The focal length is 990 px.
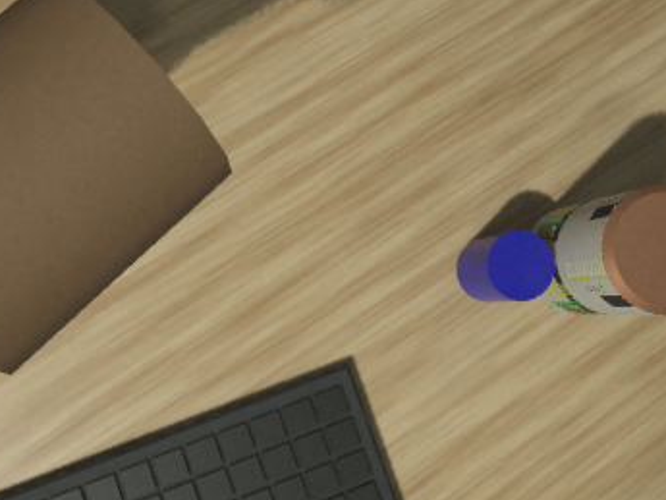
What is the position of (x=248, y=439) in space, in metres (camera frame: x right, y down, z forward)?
(-0.047, 0.105, 0.565)

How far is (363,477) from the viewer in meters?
0.574

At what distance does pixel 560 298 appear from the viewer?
57.8cm

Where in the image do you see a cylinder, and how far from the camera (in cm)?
(506, 267), 54.9 cm

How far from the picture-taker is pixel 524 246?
21.72 inches

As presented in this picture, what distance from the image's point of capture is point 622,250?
0.496m

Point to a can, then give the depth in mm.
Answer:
(632, 253), 496 mm

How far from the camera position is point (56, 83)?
196mm

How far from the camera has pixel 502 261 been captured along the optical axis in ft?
1.801

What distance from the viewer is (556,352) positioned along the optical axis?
615 mm

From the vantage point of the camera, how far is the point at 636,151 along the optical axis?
63.1cm
